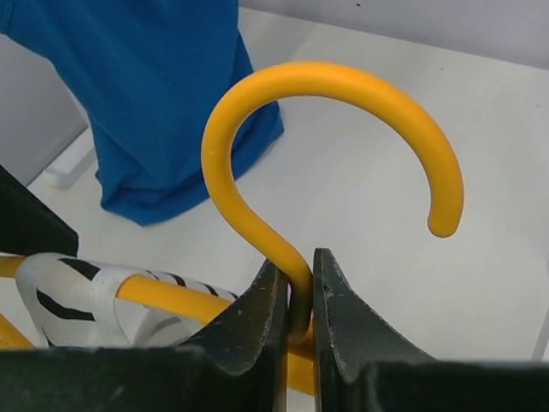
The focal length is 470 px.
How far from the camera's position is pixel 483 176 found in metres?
0.535

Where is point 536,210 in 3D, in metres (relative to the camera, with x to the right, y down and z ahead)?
(0.289, 0.005, 0.496)

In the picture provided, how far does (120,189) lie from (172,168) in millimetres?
70

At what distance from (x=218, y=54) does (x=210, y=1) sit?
0.061 m

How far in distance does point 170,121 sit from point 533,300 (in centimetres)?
43.1

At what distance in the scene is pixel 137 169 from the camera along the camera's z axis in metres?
0.560

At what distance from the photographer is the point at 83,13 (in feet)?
1.366

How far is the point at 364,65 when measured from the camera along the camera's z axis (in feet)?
2.266

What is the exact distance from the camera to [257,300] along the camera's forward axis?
103 millimetres

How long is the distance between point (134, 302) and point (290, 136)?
495mm

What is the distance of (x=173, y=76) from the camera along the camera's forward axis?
0.539 m

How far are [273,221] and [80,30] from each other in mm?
277

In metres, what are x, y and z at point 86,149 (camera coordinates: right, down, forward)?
(-0.258, -0.078, 0.670)

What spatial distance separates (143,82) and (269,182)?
0.617 ft

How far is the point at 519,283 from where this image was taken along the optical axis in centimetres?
45.4

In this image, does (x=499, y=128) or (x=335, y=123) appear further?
(x=335, y=123)

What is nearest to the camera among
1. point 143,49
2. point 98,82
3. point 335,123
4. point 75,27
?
point 75,27

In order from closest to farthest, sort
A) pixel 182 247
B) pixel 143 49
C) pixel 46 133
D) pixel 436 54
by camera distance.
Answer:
pixel 143 49, pixel 182 247, pixel 436 54, pixel 46 133

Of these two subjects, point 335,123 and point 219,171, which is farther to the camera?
point 335,123

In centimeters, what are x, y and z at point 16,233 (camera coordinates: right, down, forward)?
(-9.6, 1.0, 18.4)

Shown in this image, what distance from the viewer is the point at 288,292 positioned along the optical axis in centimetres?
10.7

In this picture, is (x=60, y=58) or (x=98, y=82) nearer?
(x=60, y=58)

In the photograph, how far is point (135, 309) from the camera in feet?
0.538
